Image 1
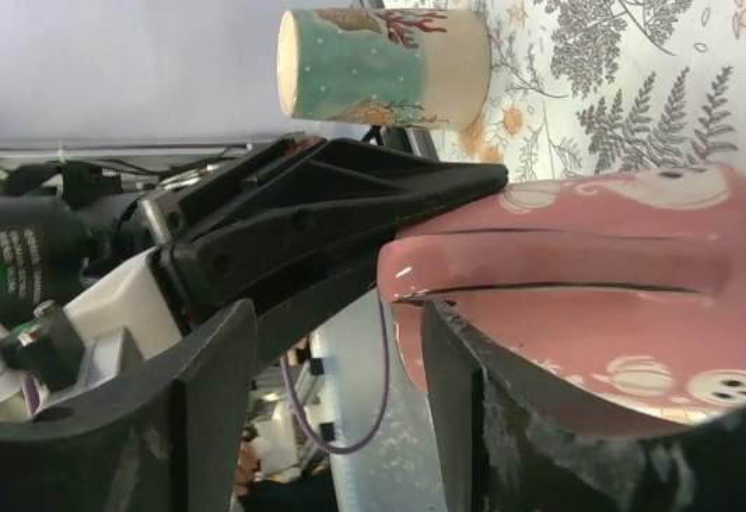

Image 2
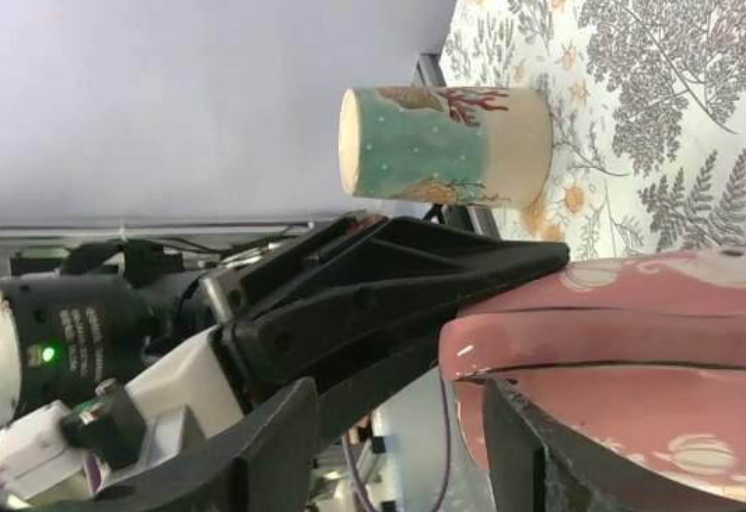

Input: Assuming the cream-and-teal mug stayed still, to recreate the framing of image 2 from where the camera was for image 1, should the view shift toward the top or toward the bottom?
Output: toward the top
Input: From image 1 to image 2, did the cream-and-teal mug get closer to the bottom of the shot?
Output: yes
